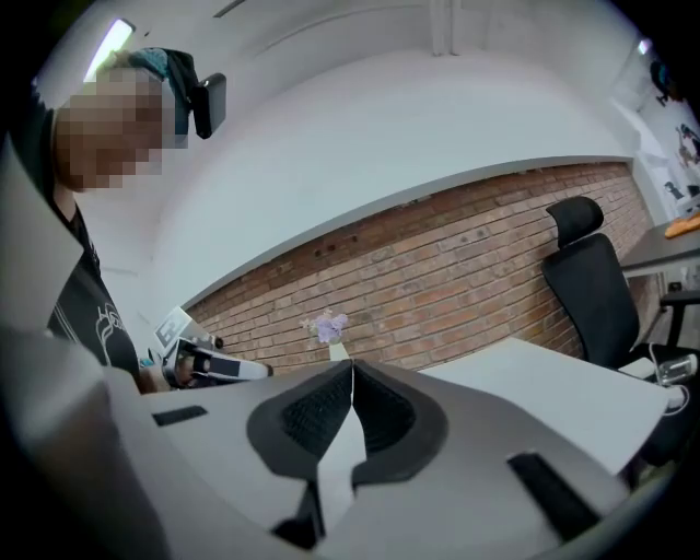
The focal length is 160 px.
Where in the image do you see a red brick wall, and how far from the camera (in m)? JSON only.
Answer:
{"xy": [491, 251], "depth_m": 0.590}

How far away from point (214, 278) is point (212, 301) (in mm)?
349

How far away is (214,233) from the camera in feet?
2.956

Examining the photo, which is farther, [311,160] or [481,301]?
[311,160]

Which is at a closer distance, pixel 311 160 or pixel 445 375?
pixel 445 375

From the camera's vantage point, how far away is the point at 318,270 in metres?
0.810

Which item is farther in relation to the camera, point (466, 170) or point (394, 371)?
point (466, 170)

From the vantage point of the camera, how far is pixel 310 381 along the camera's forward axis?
0.243 ft

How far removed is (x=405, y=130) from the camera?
609 millimetres

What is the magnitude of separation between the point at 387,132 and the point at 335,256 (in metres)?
0.666

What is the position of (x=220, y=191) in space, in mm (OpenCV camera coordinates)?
(-986, -661, 961)

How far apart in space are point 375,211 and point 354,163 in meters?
0.246

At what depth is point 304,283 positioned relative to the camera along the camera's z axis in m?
0.824

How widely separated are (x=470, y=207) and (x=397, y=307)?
0.581m

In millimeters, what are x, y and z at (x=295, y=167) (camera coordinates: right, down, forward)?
(-296, -594, 754)

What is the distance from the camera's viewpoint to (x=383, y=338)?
682 mm

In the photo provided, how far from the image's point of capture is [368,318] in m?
0.712

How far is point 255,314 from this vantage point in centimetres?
90.1
